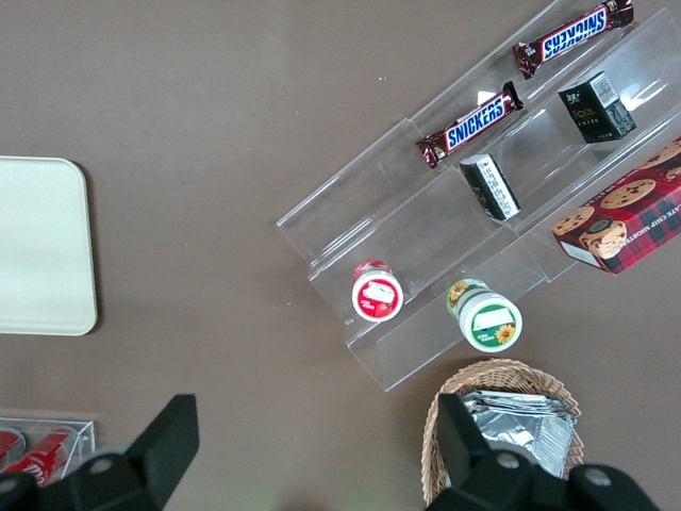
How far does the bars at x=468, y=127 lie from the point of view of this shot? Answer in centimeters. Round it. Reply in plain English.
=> From where the picture was taken, the bars at x=468, y=127 is about 49 cm away.
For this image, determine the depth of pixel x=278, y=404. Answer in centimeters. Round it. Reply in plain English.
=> From where the picture was taken, pixel x=278, y=404 is about 65 cm away.
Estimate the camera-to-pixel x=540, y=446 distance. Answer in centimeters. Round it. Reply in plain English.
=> Along the camera's viewing axis, pixel x=540, y=446 is 58 cm out.
